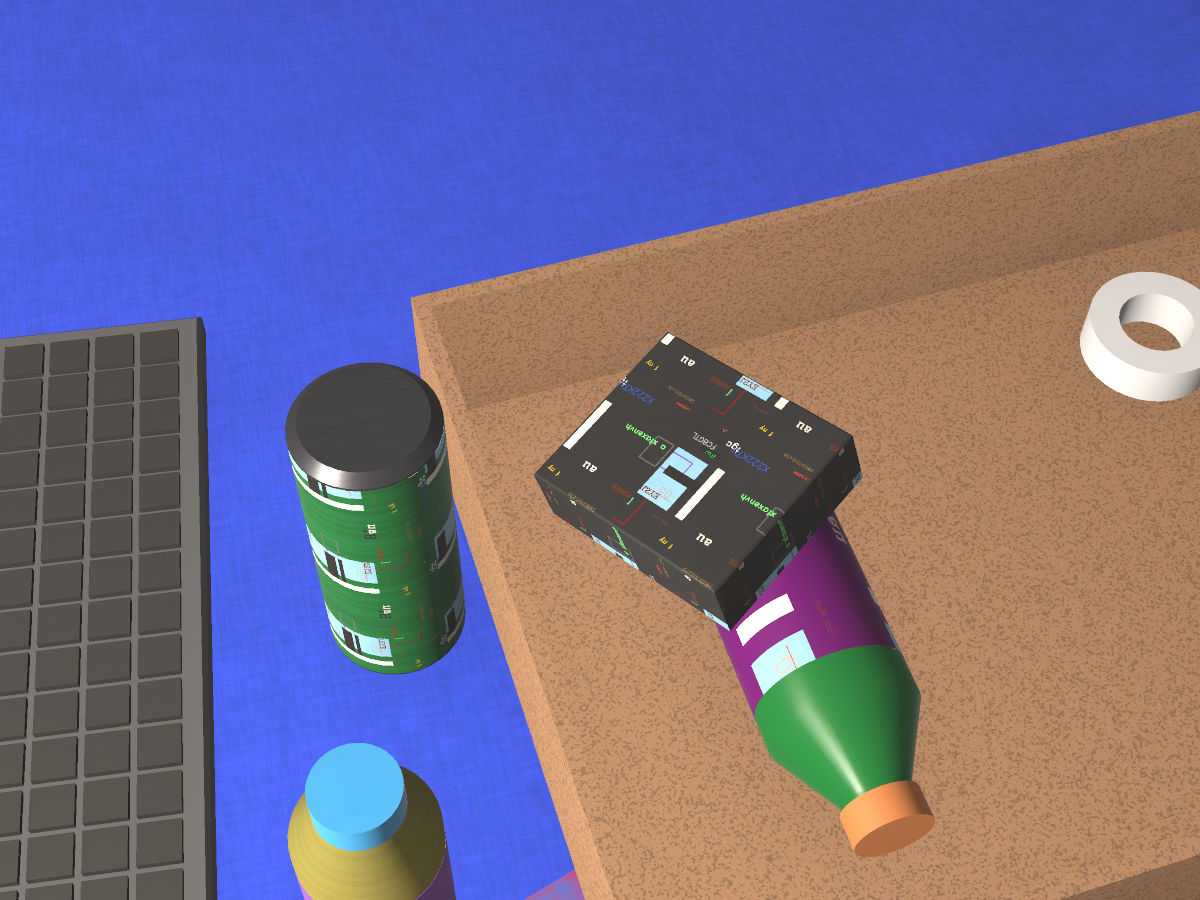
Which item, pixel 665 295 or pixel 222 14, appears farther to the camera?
pixel 222 14

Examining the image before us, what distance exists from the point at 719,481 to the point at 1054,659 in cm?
16.0

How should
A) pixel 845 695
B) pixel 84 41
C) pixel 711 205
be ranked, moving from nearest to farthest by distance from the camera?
pixel 845 695 < pixel 711 205 < pixel 84 41

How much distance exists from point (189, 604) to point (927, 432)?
31.1 centimetres

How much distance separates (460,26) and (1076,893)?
54.3 centimetres

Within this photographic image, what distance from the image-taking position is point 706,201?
2.716 ft

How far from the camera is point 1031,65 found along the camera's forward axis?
0.883m

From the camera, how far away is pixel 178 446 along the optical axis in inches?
28.47

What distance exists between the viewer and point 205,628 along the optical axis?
67.8 cm

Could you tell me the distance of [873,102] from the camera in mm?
867

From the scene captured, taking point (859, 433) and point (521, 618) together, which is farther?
point (859, 433)

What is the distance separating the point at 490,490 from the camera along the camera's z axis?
0.638 metres

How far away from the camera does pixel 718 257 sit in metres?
0.720

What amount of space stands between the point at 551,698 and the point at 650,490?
87mm

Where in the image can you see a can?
[379, 514]

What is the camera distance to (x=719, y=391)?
0.647m

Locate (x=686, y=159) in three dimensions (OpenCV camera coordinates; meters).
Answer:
(0.041, -0.139, 0.844)

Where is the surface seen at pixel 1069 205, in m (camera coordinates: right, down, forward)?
(0.205, -0.106, 0.767)
